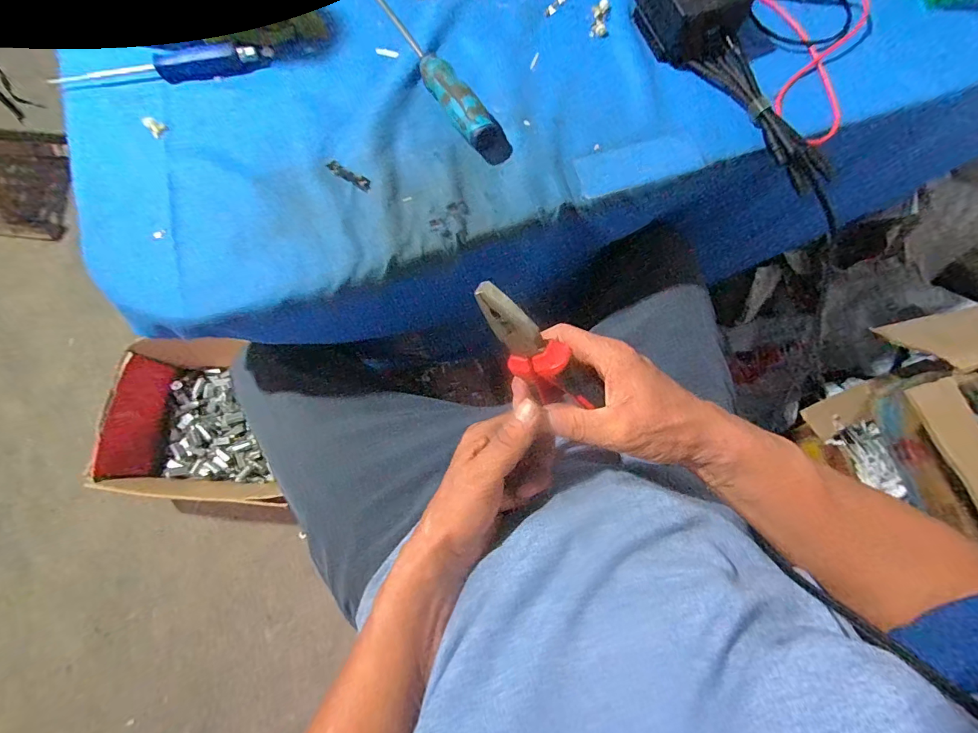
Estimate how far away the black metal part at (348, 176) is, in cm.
37.7
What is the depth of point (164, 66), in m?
0.391
